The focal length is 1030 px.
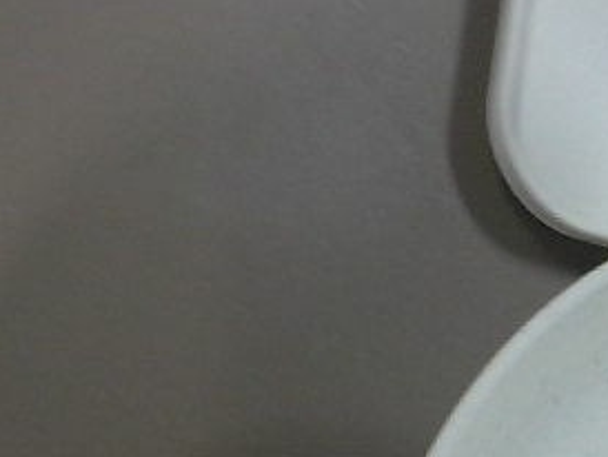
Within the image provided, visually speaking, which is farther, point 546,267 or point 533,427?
point 546,267

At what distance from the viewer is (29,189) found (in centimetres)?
23.6

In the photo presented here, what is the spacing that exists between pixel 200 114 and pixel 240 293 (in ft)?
0.151

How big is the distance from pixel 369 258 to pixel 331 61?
54 mm

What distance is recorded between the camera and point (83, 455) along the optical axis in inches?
9.03

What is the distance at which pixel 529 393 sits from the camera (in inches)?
7.31

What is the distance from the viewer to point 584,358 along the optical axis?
19.2 centimetres

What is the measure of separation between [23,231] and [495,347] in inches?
5.11

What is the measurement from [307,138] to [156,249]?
5.2 cm

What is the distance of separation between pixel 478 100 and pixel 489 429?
13.6cm

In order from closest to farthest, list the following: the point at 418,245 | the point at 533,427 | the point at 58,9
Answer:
1. the point at 533,427
2. the point at 58,9
3. the point at 418,245

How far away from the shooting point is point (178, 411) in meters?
0.241

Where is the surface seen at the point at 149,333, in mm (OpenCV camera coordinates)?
(-36, 25, 241)

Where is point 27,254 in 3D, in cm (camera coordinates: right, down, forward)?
(-6.3, 0.6, 23.3)

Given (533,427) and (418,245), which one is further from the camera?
(418,245)

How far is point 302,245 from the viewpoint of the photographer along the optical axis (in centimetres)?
26.3

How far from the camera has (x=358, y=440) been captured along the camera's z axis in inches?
10.20

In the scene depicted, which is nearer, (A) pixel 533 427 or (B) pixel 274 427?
(A) pixel 533 427

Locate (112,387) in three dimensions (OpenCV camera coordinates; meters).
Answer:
(-0.044, 0.036, 0.235)

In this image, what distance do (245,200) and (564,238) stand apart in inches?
3.91

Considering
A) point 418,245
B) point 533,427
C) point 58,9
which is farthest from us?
point 418,245

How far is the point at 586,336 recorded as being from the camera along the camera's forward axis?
0.189 metres

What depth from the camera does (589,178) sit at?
306 millimetres
